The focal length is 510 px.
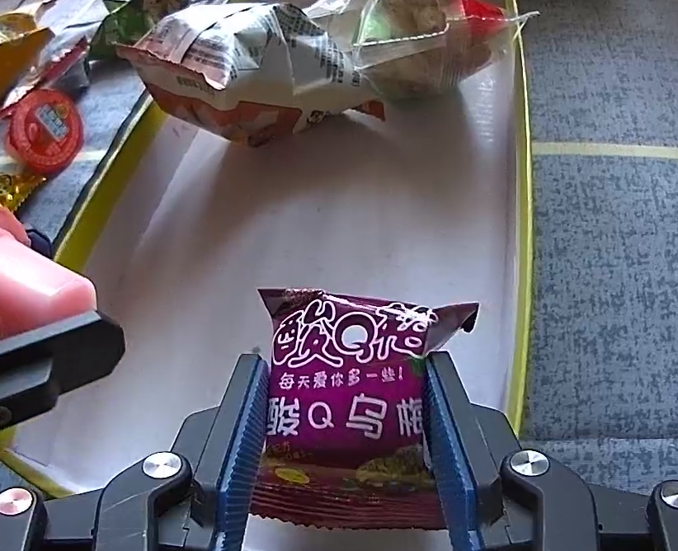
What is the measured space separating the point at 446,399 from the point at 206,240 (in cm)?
12.7

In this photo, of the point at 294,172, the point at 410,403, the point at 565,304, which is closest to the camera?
the point at 410,403

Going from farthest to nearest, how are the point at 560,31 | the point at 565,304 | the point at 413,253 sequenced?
the point at 560,31 → the point at 413,253 → the point at 565,304

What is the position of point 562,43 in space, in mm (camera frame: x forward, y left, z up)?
(226, -117, 119)

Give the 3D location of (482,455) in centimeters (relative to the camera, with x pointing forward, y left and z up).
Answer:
(8.2, -2.5, -3.2)

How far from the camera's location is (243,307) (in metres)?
0.17

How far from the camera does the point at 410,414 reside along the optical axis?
108 millimetres

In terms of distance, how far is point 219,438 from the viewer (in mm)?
90

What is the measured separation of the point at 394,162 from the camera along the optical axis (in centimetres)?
19.8

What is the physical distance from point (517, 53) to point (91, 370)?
189 mm

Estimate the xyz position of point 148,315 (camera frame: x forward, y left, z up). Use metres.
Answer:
(0.180, 0.071, -0.016)

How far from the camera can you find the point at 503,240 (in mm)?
169

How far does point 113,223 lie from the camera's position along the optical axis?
18.6 centimetres

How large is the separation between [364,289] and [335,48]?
0.10 metres

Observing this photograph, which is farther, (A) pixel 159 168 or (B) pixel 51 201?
(B) pixel 51 201

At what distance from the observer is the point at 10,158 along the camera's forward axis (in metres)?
0.27

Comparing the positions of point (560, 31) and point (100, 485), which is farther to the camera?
point (560, 31)

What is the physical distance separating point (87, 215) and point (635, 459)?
20.1 cm

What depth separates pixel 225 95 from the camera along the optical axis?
151 mm

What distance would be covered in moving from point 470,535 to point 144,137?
0.634ft

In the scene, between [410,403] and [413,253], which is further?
[413,253]

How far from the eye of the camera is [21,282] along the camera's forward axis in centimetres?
11.3

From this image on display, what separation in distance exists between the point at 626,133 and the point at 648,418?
0.12 m
